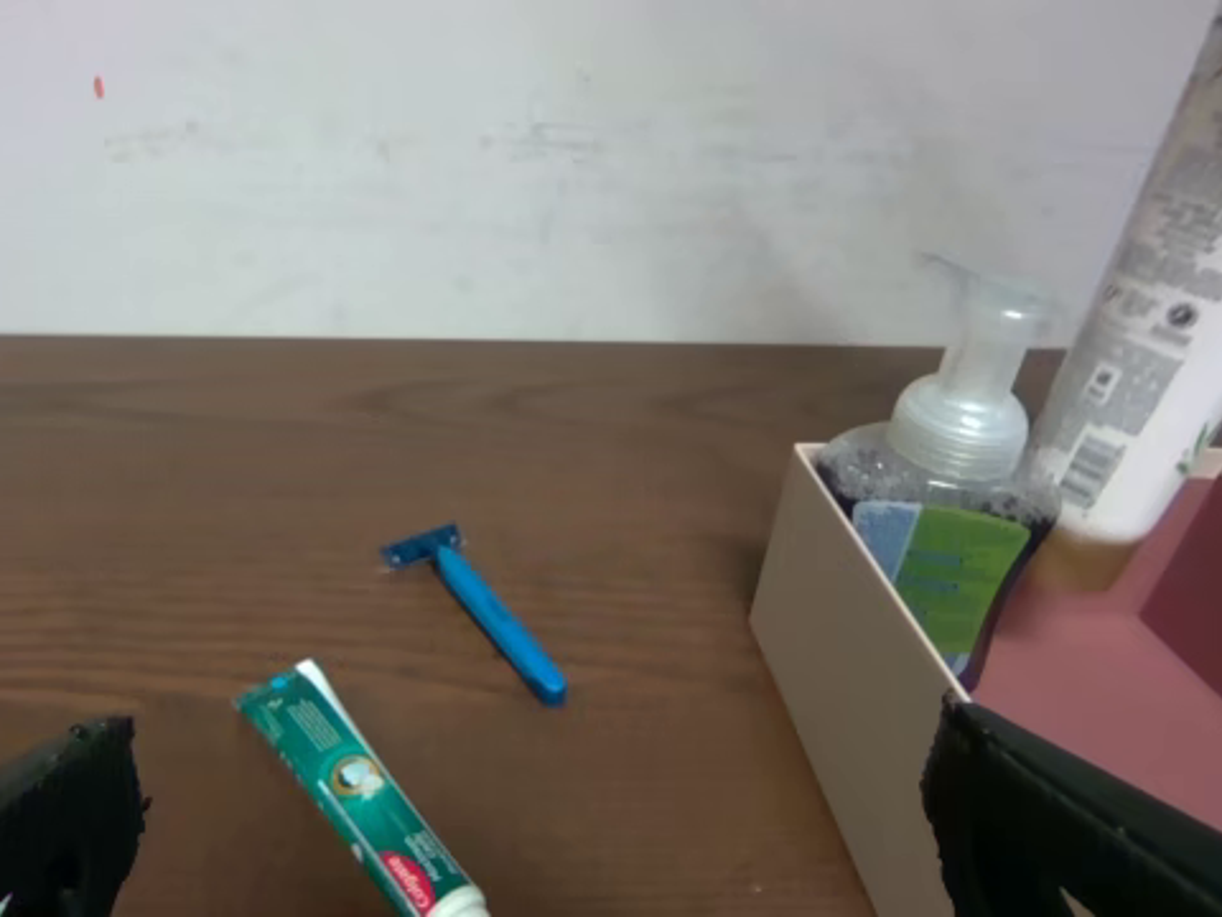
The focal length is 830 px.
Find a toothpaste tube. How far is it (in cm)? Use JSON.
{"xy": [294, 711], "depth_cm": 29.8}
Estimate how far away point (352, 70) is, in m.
0.515
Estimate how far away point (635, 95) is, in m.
0.536
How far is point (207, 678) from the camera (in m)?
0.326
